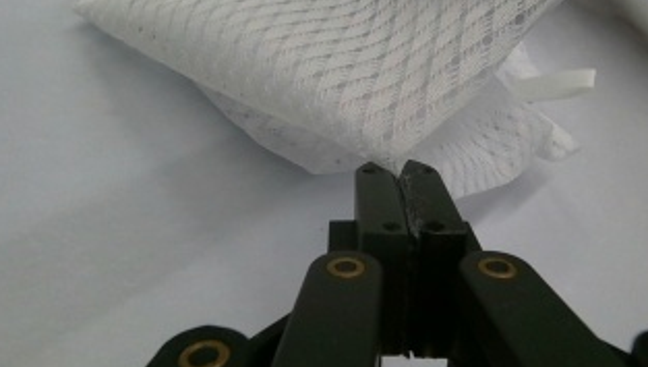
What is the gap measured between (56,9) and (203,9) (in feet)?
0.193

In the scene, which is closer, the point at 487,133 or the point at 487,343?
the point at 487,343

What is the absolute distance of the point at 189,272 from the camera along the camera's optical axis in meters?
0.144

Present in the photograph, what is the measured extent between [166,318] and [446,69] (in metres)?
0.119

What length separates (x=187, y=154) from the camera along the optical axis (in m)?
0.159

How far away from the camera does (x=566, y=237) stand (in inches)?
8.04

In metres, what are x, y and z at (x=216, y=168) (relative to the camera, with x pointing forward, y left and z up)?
(0.161, 0.038, 0.005)

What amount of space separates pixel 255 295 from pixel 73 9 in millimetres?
123

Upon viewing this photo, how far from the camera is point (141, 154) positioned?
0.154 meters

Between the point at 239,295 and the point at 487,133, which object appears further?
the point at 487,133

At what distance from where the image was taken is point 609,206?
0.734ft

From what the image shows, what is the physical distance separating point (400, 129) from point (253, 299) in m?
0.072

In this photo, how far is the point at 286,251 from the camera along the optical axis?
0.156 metres

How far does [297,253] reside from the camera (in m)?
0.157

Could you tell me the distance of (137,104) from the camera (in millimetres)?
161

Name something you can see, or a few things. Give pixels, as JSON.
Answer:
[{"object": "white strap", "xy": [555, 86]}]

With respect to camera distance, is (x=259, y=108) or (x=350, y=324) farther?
(x=259, y=108)

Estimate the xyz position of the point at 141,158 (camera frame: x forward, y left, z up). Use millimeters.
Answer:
(154, 61, 8)
